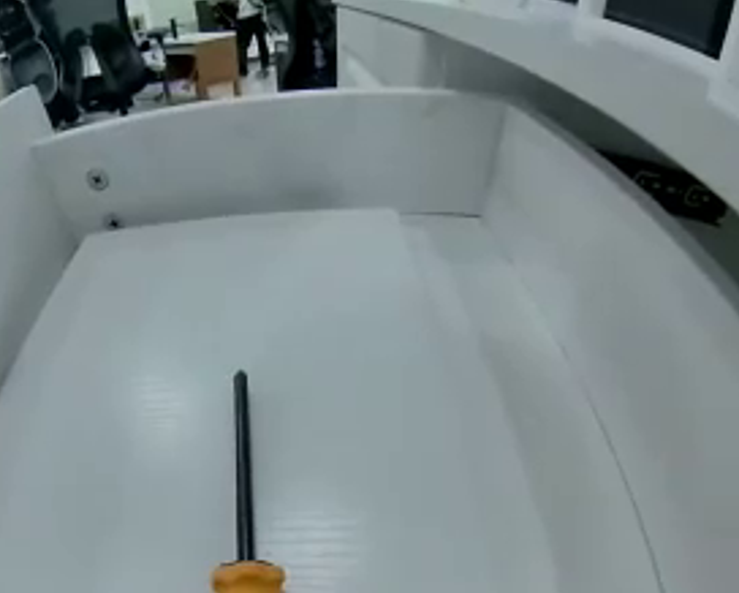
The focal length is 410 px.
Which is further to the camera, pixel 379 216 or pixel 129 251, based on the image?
pixel 379 216

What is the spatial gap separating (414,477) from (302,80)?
1.744 metres

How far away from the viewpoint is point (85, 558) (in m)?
0.082

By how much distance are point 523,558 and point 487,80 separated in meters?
0.246

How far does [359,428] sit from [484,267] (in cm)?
13.6

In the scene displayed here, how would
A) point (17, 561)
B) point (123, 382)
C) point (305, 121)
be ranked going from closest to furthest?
point (17, 561) < point (123, 382) < point (305, 121)

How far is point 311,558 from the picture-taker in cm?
9.5

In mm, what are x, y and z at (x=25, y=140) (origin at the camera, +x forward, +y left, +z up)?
(179, 179, 100)

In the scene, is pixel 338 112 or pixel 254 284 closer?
pixel 254 284

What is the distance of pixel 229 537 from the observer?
0.315 ft

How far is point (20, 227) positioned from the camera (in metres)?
0.168

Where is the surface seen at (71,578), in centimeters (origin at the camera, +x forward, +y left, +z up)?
(7.6, 8.2, -7.7)

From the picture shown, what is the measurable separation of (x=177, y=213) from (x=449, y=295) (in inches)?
6.31

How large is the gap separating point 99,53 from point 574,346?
2.403 m

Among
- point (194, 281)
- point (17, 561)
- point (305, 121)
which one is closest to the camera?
point (17, 561)

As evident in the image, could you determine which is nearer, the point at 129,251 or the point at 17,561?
the point at 17,561

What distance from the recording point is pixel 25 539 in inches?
3.19

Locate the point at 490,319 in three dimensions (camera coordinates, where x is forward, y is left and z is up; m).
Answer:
(0.202, -0.058, -0.010)

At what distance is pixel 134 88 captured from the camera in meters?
1.919

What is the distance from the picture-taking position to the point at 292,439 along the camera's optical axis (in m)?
0.125

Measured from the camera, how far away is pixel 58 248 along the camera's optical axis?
0.665 ft

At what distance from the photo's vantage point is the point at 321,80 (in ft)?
5.305

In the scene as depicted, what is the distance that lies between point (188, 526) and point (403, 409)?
0.266 feet
